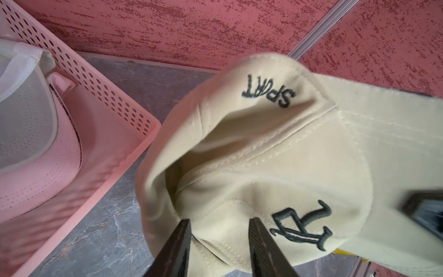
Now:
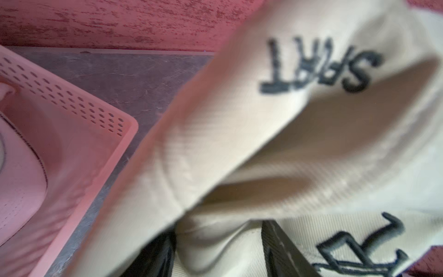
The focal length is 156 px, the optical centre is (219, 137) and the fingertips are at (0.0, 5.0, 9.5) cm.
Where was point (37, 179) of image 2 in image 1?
[74, 158]
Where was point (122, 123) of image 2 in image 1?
[149, 124]
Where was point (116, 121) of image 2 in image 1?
[144, 122]
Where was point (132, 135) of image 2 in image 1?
[155, 136]
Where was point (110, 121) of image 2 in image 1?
[139, 121]
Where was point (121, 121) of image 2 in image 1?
[148, 122]
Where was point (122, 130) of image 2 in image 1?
[148, 130]
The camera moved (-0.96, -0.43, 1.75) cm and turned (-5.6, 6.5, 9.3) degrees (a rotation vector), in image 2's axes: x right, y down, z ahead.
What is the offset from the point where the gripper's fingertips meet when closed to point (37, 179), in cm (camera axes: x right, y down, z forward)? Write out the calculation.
Match in image 1: (74, 158)
Lens distortion: small
Without the rotation = (74, 158) rotated by (5.6, -6.5, -9.3) degrees = (45, 171)
Shift in x = 45 − 37 = 8 px, too small to triangulate
Depth by eye ≈ 19.6 cm
Right of the camera ≈ -23.0 cm
Down from the camera ≈ 5.0 cm
Offset = (right, down, depth) − fingertips = (-23.0, 5.0, 19.6) − (0.0, 5.0, 9.5) = (-23.0, 0.0, 10.1) cm
Would the fingertips close on that exact spot? no
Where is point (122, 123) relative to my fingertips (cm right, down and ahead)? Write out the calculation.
Match in image 1: (149, 124)
Lens distortion: small
Without the rotation = (149, 124) rotated by (5.6, -6.5, -9.3) degrees = (123, 121)
Shift in y = 121 − 123 = -2 px, too small to triangulate
Depth by eye ≈ 25.3 cm
Right of the camera ≈ -15.7 cm
Down from the camera ≈ -2.1 cm
Offset = (right, down, depth) − fingertips = (-15.7, -2.1, 25.3) − (0.0, 5.0, 9.5) = (-15.7, -7.1, 15.8) cm
Would the fingertips close on that exact spot? no
